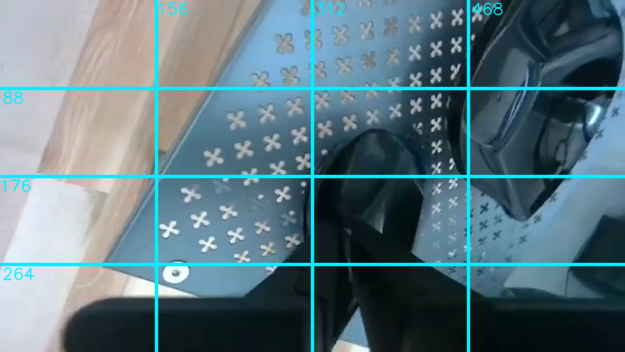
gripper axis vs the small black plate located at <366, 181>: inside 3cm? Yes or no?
yes
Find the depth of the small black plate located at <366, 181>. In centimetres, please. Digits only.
11.9
